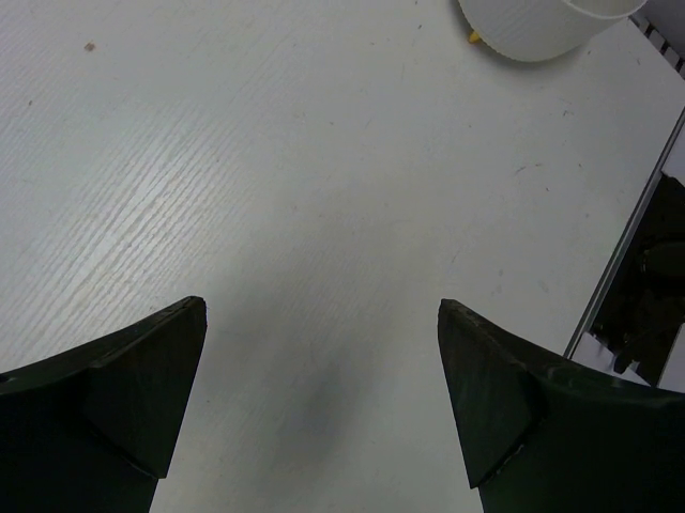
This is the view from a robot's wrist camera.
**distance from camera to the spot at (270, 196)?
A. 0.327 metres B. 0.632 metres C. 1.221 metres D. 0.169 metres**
A

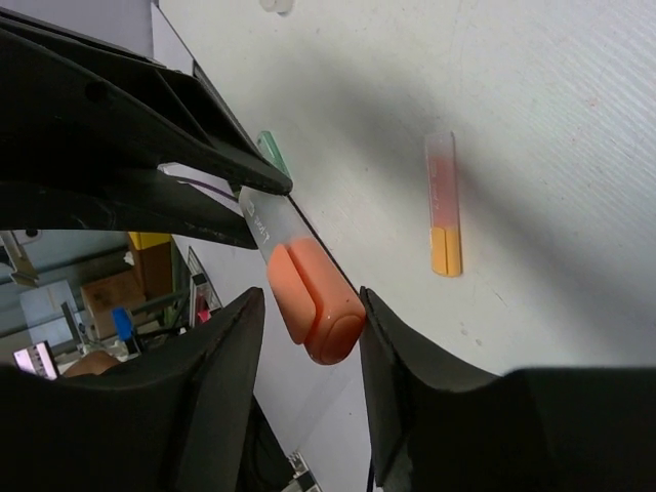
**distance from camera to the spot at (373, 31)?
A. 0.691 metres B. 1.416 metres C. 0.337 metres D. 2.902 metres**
C

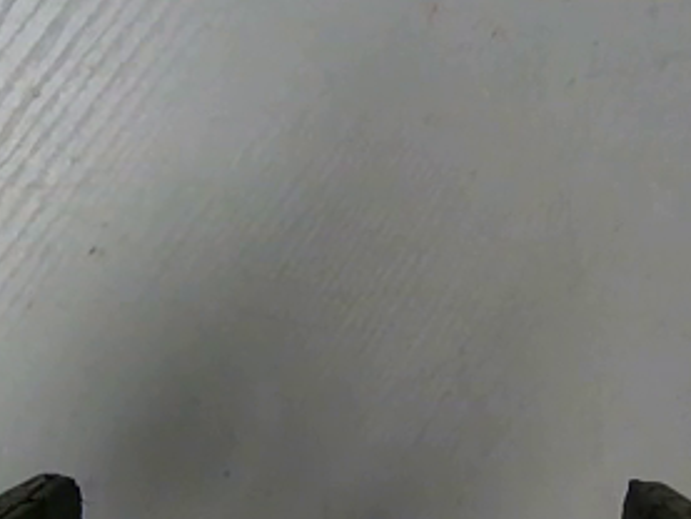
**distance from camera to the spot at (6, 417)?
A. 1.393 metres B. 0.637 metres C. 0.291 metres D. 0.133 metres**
C

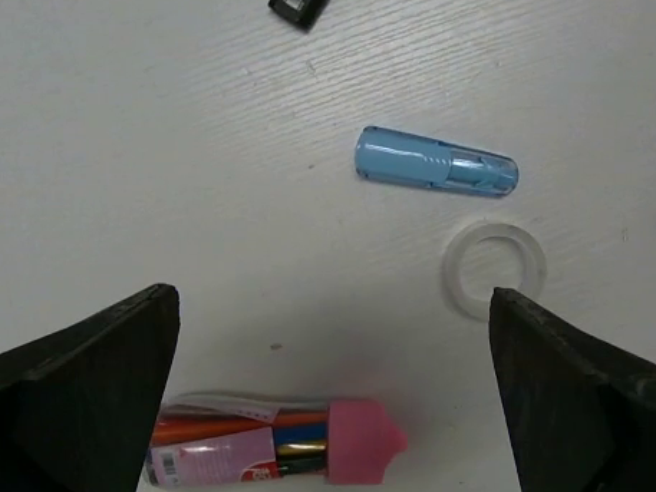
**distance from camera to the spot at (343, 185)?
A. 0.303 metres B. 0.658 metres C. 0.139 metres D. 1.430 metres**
A

